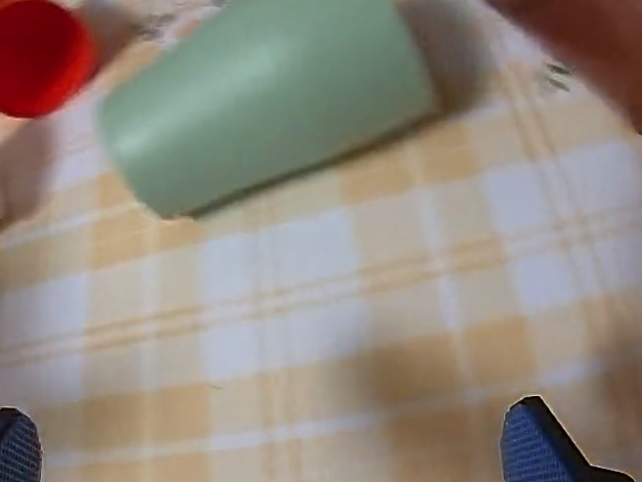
To centre the red cup at column 33, row 51 in the photo, should the red cup at column 33, row 51 be slid right or left, as seen from the camera?
right
Suppose something hits the mint green cup at column 306, row 70 on the side opposite the red cup at column 33, row 51. Does the mint green cup at column 306, row 70 move left or right in the image?
left
Suppose the mint green cup at column 306, row 70 and the red cup at column 33, row 51 were shifted, keeping their distances from the camera, so it looked straight through both. Which would be in front, the red cup at column 33, row 51 or the mint green cup at column 306, row 70?
the mint green cup
Suppose we store range-from-camera for the mint green cup at column 306, row 70 and the red cup at column 33, row 51. Which gets the maximum of the two ranges, the red cup at column 33, row 51 or the mint green cup at column 306, row 70?
the red cup
